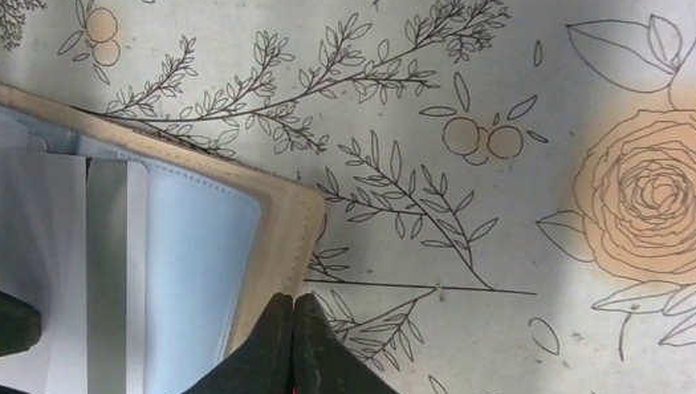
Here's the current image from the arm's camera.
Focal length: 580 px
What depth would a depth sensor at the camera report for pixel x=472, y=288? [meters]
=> 0.150
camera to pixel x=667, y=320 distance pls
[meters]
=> 0.143
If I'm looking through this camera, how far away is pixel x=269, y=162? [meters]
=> 0.156
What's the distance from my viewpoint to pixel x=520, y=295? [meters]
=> 0.148
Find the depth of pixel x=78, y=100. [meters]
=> 0.165
